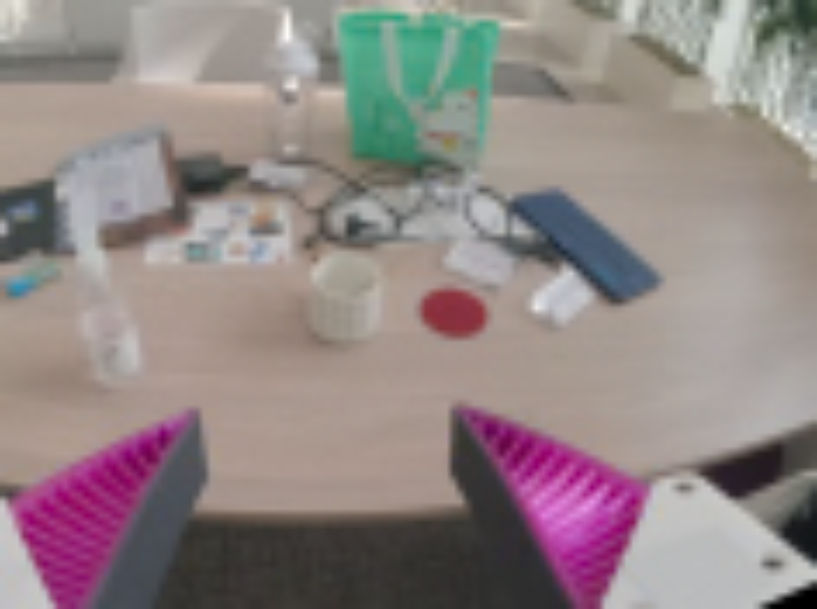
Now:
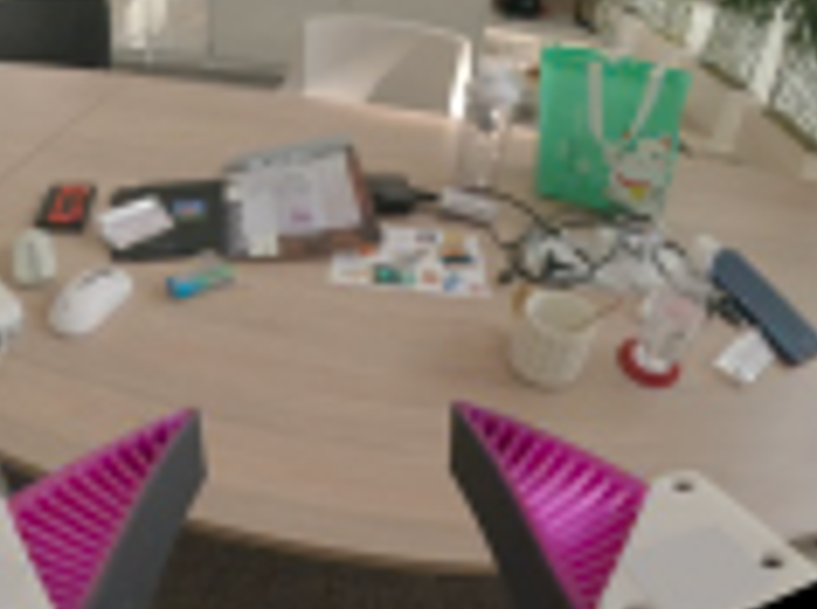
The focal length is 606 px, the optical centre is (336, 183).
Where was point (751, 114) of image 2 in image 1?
[618, 40]
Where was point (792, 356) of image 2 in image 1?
[618, 293]
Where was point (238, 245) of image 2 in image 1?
[65, 241]
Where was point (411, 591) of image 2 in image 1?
[303, 541]
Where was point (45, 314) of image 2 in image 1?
out of view
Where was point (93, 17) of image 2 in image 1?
out of view
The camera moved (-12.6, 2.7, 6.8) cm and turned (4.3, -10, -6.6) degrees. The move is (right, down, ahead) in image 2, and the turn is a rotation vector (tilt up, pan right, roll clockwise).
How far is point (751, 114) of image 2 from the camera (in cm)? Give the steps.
In image 1: (618, 40)
Lens distortion: too large to triangulate
Depth ≈ 284.0 cm
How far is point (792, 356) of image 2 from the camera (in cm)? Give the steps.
In image 1: (618, 293)
Lens distortion: too large to triangulate
Depth ≈ 63.0 cm
